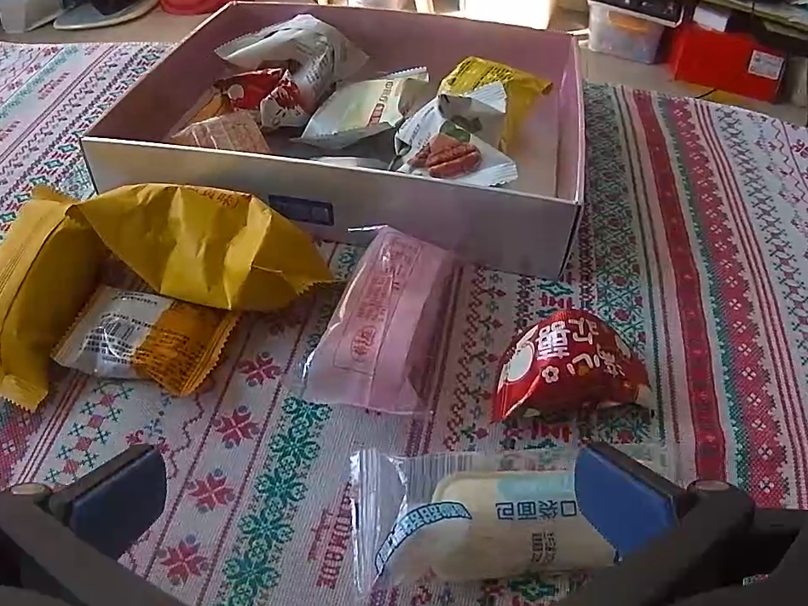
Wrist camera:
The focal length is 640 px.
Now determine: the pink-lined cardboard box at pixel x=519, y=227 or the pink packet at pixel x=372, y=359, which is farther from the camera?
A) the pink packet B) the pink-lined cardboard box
B)
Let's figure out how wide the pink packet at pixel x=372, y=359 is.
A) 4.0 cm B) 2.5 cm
A)
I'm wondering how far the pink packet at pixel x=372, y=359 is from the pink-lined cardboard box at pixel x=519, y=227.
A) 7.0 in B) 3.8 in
B)
